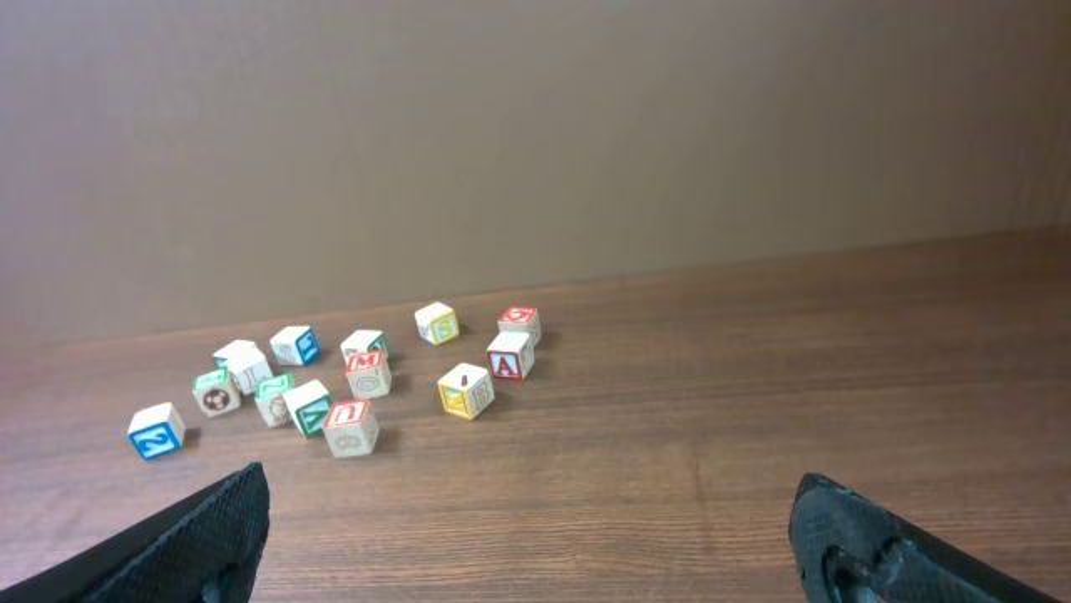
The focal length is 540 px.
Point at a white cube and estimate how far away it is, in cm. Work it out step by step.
Location: (352, 426)
Edge pixels: (323, 428), (379, 428)
Span in pixels = 379 - 323 = 56 px
Physical span ~ 3.9 cm
Distance = focal length * physical span / span in pixels = 540 * 3.9 / 56 = 37.6 cm
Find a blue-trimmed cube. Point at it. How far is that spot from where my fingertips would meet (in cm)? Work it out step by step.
Where the fingertips would meet: at (529, 499), depth ~ 9.5 cm
Blue-trimmed cube: at (158, 429), depth ~ 43.8 cm
Forward = object depth - fingertip depth = 43.8 - 9.5 = 34.3 cm
Right of the fingertips ~ -30.3 cm
Down from the fingertips ~ 7.1 cm
Distance = sqrt(forward**2 + right**2 + down**2) = sqrt(34.3**2 + (-30.3)**2 + 7.1**2) = 46.3 cm
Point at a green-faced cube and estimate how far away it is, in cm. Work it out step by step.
Location: (307, 399)
Edge pixels: (302, 386), (320, 431)
Span in pixels = sqrt((320 - 302)**2 + (431 - 386)**2) = 48 px
Physical span ~ 3.9 cm
Distance = focal length * physical span / span in pixels = 540 * 3.9 / 48 = 43.9 cm
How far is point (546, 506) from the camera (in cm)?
33.4
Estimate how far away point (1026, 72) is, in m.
0.514
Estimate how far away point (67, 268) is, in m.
0.659
